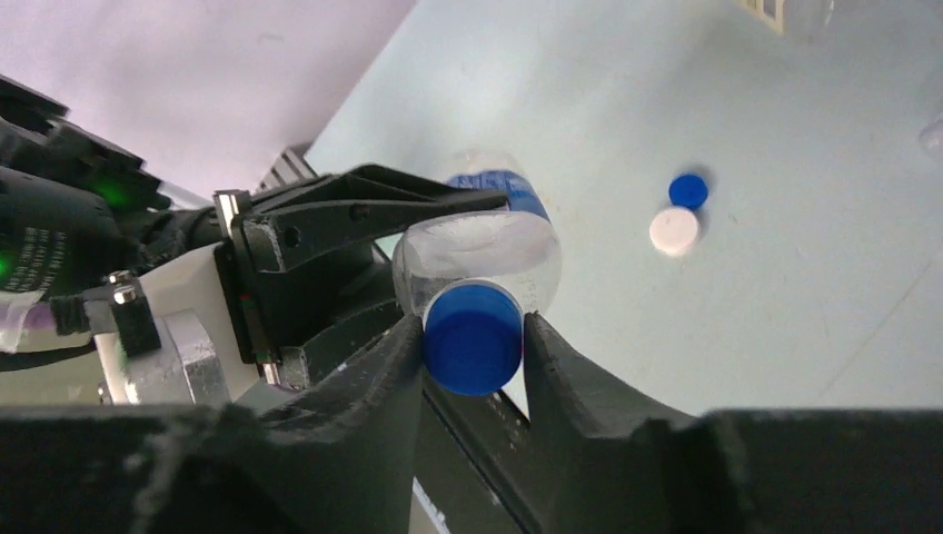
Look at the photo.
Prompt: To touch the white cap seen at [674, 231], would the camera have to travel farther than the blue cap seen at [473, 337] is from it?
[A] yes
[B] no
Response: [A] yes

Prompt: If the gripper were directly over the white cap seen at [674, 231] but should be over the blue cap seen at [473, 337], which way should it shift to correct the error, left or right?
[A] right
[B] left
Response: [B] left

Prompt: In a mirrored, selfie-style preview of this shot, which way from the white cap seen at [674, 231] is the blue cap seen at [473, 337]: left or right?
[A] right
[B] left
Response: [A] right

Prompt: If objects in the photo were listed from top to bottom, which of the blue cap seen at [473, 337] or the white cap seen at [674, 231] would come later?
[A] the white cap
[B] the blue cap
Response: [B] the blue cap

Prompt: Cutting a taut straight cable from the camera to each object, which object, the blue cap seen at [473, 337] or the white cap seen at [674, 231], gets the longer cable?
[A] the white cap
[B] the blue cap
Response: [A] the white cap

